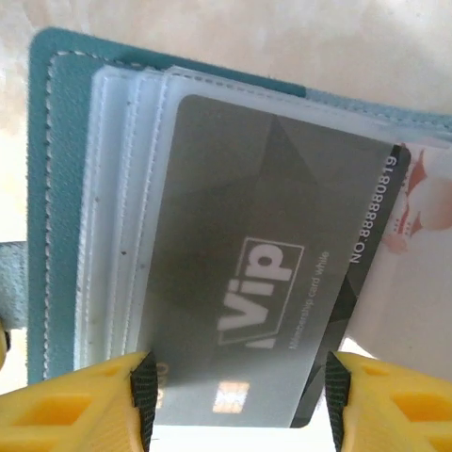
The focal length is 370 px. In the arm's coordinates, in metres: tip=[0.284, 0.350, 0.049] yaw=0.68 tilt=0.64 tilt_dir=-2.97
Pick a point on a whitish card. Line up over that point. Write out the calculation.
Whitish card: at (446, 273)
Where the gripper would land: (247, 365)
Gap right in the image ≈ 0.042 m
Gap up in the image ≈ 0.025 m
Image right, in the arm's axes = (cos(yaw), sin(yaw)) = (cos(0.68), sin(0.68)) = (0.778, 0.629)
Image up, in the arm's axes = (-sin(yaw), cos(yaw)) = (-0.629, 0.778)
Move = gap right × image right + gap up × image up = 0.042 × (0.778, 0.629) + 0.025 × (-0.629, 0.778) = (0.017, 0.046) m
Goal = tip + move = (0.284, 0.350) + (0.017, 0.046) = (0.301, 0.396) m
Length of the move = √(0.017² + 0.046²) = 0.049 m
Lined up to begin with (within 0.02 m)? 0.049 ≥ 0.02, so no
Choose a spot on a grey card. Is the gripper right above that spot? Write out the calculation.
Grey card: at (249, 264)
Where the gripper would land: (247, 365)
Gap right in the image ≈ 0.004 m
Gap up in the image ≈ 0.029 m
Image right, in the arm's axes = (cos(yaw), sin(yaw)) = (cos(0.68), sin(0.68)) = (0.778, 0.629)
Image up, in the arm's axes = (-sin(yaw), cos(yaw)) = (-0.629, 0.778)
Move = gap right × image right + gap up × image up = 0.004 × (0.778, 0.629) + 0.029 × (-0.629, 0.778) = (-0.015, 0.025) m
Goal = tip + move = (0.284, 0.350) + (-0.015, 0.025) = (0.269, 0.375) m
Length of the move = √((-0.015)² + 0.025²) = 0.029 m
Lined up (within 0.02 m)? 0.029 ≥ 0.02, so no
